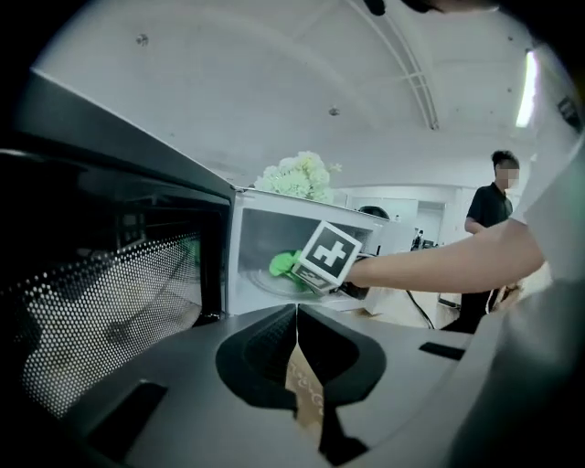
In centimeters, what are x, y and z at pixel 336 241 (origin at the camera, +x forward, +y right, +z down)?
(17.4, 5.4, 0.9)

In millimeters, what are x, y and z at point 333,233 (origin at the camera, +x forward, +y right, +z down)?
(176, 50, -2)

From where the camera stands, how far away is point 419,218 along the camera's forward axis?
3.736 metres

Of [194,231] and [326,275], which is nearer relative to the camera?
[194,231]

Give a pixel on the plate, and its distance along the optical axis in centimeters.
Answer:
(268, 285), 32.2 centimeters

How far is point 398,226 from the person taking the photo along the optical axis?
279mm

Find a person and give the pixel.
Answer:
[490,206]

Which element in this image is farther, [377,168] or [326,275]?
[377,168]

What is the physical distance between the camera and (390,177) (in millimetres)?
2661

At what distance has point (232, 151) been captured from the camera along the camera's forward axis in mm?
4077

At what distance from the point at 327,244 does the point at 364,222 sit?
15.9 centimetres

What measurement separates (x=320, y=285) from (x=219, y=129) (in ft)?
15.092

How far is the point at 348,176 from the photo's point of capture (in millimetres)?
3451

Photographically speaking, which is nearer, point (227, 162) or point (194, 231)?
point (194, 231)

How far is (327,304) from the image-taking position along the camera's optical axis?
290 millimetres

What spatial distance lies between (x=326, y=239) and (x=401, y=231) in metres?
0.239

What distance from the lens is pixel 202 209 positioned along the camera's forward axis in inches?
4.53

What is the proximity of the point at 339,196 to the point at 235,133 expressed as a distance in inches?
165.51

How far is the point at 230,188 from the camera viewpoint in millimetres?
173
